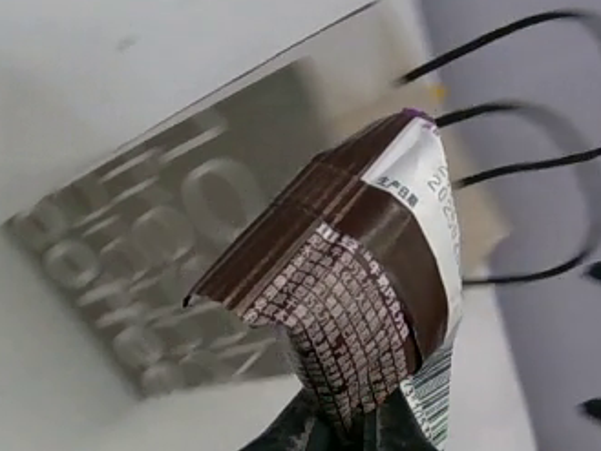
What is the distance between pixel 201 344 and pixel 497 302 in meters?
0.463

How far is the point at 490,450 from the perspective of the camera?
68.3 centimetres

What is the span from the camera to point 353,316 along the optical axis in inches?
4.36

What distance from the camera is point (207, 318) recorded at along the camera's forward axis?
0.368 meters

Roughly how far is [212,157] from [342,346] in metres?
0.202

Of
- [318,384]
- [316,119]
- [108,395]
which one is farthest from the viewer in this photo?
[108,395]

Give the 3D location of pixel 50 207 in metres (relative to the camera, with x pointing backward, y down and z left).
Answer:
(-0.370, -0.008, 0.122)

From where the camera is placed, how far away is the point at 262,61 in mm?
588

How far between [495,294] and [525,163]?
0.501ft

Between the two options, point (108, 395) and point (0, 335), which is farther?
point (108, 395)

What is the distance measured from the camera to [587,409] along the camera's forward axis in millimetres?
331

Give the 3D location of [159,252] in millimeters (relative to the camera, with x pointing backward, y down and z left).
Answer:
(-353, 14, 66)

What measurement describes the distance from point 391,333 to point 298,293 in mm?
20

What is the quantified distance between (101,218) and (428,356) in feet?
0.854

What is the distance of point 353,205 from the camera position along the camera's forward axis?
0.385ft

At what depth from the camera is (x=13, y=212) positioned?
1.346 feet

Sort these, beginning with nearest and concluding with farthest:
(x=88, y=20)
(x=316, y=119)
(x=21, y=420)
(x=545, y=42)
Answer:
(x=316, y=119), (x=21, y=420), (x=88, y=20), (x=545, y=42)

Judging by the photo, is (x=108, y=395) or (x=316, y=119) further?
(x=108, y=395)

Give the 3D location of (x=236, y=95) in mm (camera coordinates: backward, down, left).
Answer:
(-281, -48, 23)

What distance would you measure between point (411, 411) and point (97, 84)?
1.303 ft

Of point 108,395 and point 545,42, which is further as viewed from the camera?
point 545,42

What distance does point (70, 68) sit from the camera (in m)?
0.462

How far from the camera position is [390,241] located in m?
0.117
